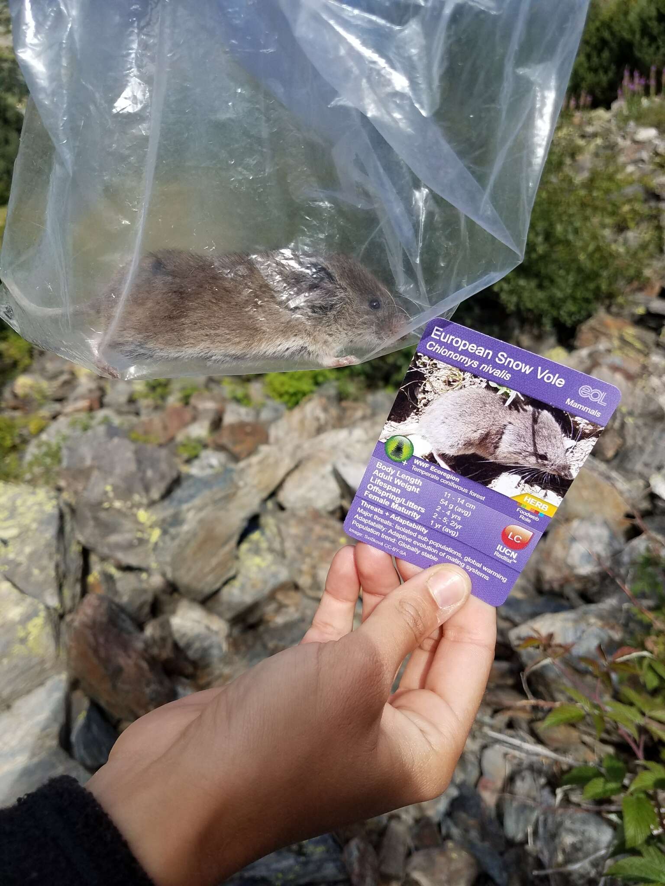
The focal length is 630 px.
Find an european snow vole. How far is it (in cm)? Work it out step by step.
Location: (250, 310)
Edge pixels: (104, 310), (401, 310)
Size in the image = 401 − 104 = 297 px
Physical size ≈ 10.5 cm
Distance = focal length × physical size ÷ size in the image = 630 × 10.5 ÷ 297 = 22.3 cm
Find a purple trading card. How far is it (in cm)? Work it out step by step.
Location: (477, 454)
Edge pixels: (402, 558), (546, 359)
Size in the image = √((546 − 402)² + (558 − 359)²) = 246 px
Physical size ≈ 8.3 cm
Distance = focal length × physical size ÷ size in the image = 630 × 8.3 ÷ 246 = 21.3 cm
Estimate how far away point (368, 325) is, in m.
0.228
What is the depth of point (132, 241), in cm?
21.7
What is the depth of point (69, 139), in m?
0.209
